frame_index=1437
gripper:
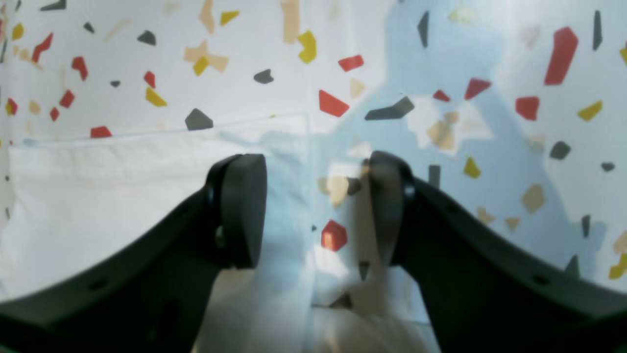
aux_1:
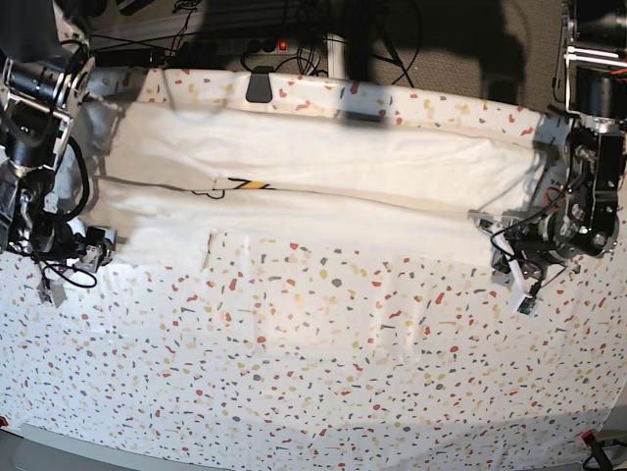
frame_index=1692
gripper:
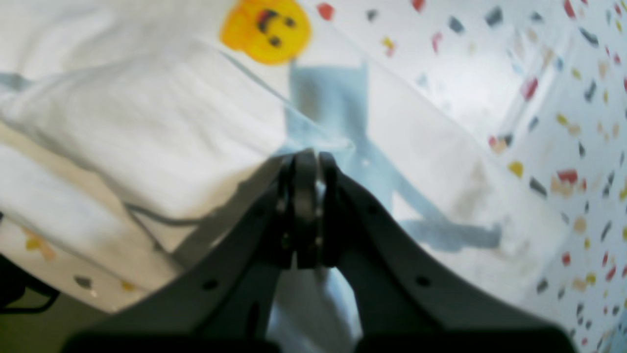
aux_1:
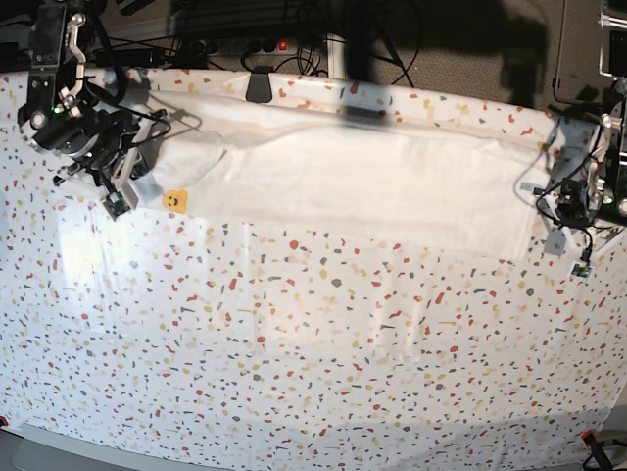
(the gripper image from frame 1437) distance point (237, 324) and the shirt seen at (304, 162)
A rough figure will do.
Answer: It comes to 10 cm.
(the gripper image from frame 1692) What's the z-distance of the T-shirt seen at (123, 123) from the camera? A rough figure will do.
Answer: Approximately 12 cm.
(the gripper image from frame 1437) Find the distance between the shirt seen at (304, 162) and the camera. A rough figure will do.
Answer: That's 13 cm.
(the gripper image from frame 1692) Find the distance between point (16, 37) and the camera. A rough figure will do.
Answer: It's 13 cm away.
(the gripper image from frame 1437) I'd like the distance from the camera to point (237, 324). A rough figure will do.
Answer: 15 cm from the camera.
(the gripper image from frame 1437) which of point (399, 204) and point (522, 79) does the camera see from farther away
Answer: Farther: point (522, 79)
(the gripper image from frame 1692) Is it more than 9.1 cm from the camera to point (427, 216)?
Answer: Yes.
